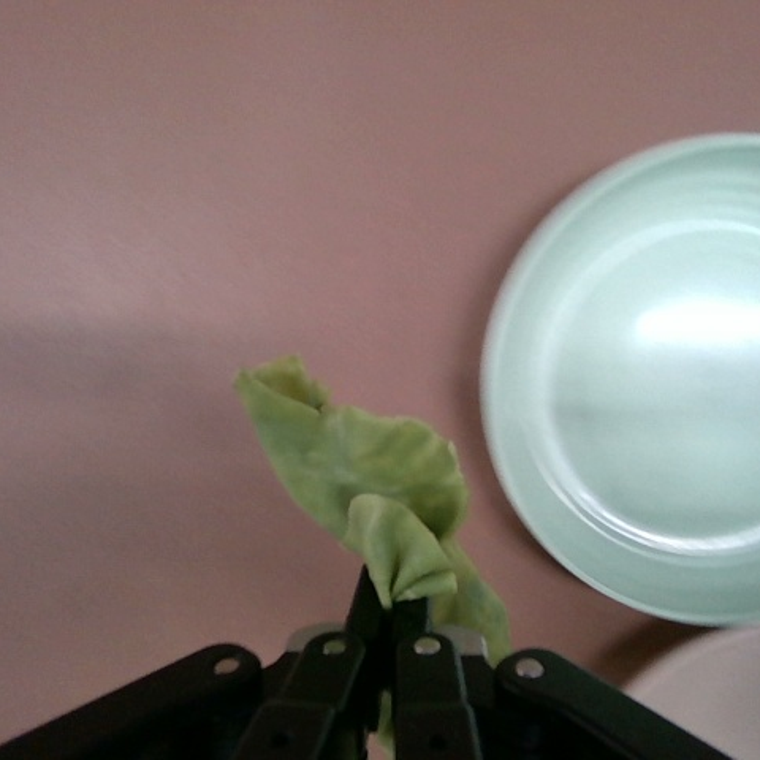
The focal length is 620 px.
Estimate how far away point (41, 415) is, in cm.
28.1
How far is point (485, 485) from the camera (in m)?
0.280
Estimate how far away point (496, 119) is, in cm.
26.3
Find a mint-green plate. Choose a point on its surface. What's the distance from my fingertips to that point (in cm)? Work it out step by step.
Where the fingertips would meet: at (395, 618), depth ≈ 16.4 cm
Mint-green plate: at (708, 371), depth ≈ 26.7 cm
Forward = object depth − fingertip depth = 26.7 − 16.4 = 10.3 cm
Right of the fingertips ≈ 13.0 cm
Down from the fingertips ≈ -6.9 cm
Total distance = √(forward² + right² + down²) = √(10.3² + 13.0² + (-6.9)²) = 18.0 cm
